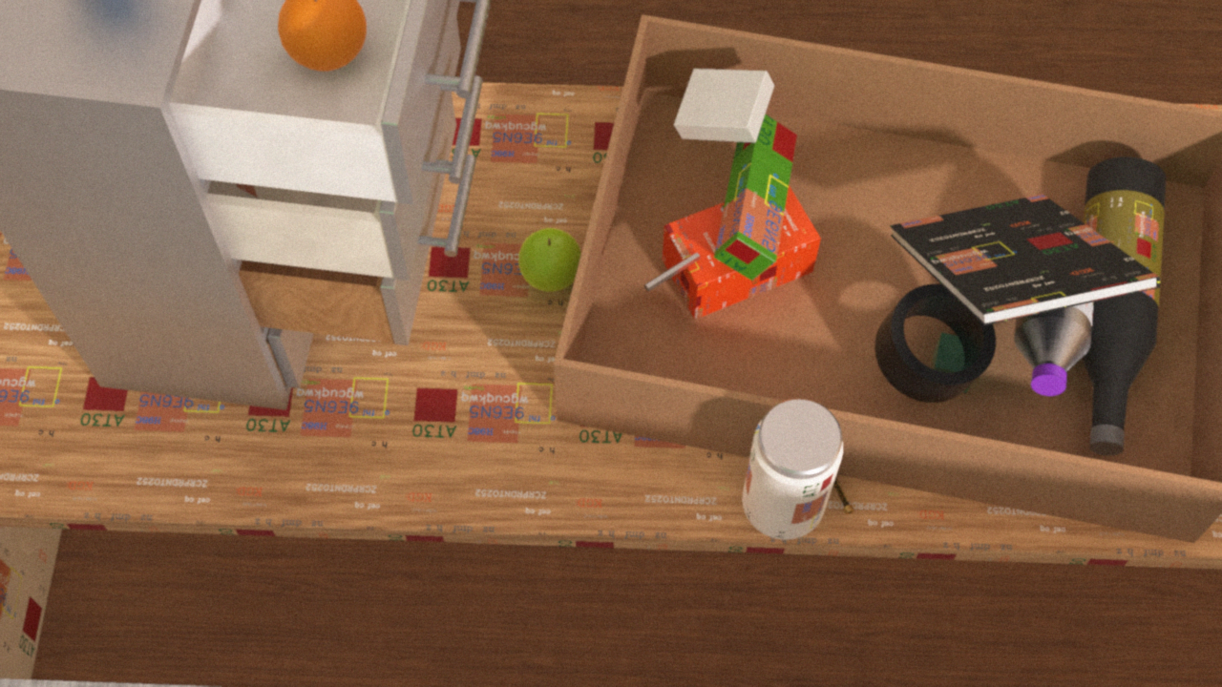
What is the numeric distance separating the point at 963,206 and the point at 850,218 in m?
0.118

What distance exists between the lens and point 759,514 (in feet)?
4.748

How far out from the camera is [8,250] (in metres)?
1.620

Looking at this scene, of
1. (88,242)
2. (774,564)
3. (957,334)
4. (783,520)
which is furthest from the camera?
(774,564)

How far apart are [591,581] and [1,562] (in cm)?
83.8

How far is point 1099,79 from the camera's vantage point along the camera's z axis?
112.22 inches

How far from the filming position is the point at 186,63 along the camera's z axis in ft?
4.005

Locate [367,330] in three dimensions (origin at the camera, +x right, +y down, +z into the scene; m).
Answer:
(-0.214, -0.011, 1.410)

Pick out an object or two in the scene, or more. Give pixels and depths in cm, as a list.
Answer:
- box [756, 200]: 151.2 cm
- jar [791, 468]: 134.5 cm

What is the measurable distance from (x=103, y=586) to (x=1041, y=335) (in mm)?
1547

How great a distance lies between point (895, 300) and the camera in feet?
5.223

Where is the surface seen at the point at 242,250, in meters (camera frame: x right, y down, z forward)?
(-0.301, -0.076, 1.311)

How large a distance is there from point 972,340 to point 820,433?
0.742 feet

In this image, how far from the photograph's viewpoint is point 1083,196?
5.409 feet

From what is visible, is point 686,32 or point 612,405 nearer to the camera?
point 612,405

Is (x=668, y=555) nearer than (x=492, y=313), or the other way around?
(x=492, y=313)

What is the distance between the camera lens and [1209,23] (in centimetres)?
290.9

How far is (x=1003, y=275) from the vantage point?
4.582ft
